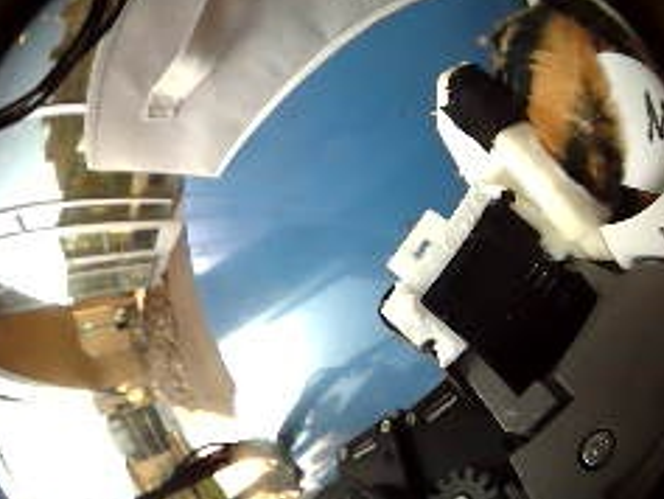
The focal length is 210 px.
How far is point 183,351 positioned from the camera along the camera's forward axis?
2.83 meters

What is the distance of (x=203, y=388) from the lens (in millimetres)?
2483

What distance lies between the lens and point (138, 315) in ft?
12.52

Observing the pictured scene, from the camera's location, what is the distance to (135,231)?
81.39 inches

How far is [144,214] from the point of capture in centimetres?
194.6

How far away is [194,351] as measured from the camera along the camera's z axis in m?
2.42

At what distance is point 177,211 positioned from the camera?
7.043 feet

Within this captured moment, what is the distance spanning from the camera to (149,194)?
5.761ft

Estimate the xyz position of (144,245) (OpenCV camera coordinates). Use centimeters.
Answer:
(-265.2, -12.2, 236.5)

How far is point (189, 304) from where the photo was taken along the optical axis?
2347 millimetres
